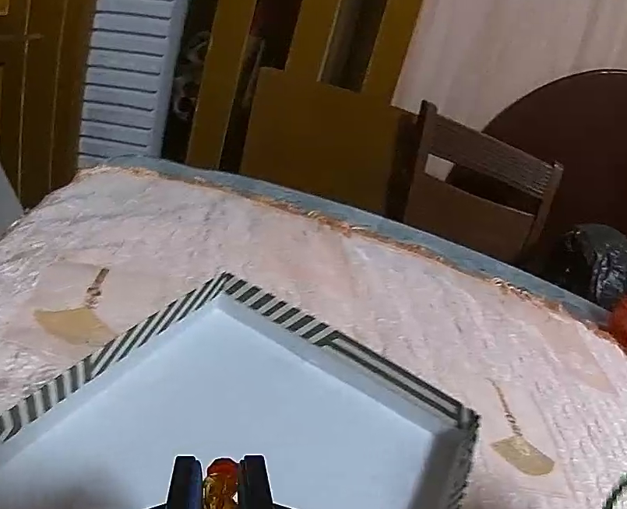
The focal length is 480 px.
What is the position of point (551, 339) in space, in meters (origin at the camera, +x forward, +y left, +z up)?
(0.566, -0.314, -0.094)

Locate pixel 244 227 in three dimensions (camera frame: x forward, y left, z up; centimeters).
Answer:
(53.9, 7.6, 3.1)

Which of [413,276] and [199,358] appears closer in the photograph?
[199,358]

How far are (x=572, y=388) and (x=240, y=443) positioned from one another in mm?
407

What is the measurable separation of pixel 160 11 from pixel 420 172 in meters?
0.66

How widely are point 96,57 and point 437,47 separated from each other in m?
0.82

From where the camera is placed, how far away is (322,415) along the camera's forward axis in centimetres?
31.8

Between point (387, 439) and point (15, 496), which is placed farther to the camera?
point (387, 439)

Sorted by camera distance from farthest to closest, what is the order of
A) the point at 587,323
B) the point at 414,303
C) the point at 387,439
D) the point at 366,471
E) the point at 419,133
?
1. the point at 419,133
2. the point at 587,323
3. the point at 414,303
4. the point at 387,439
5. the point at 366,471

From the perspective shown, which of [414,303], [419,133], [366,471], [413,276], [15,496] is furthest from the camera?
[419,133]

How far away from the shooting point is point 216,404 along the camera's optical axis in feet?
0.97

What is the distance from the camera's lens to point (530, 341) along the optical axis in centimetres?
53.8

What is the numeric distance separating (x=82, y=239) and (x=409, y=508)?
1.206 feet

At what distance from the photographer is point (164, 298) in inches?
14.93

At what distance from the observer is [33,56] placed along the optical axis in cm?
87.8

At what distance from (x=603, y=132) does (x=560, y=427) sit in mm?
1047

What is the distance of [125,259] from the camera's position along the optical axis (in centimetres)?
41.1

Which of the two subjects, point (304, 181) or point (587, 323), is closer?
point (587, 323)

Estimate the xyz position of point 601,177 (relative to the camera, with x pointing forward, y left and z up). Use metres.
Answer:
(1.155, -0.807, 0.250)

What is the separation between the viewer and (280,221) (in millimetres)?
584

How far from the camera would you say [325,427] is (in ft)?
1.01

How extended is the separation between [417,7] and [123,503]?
107.7 cm

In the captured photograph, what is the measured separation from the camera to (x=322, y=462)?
11.06 inches
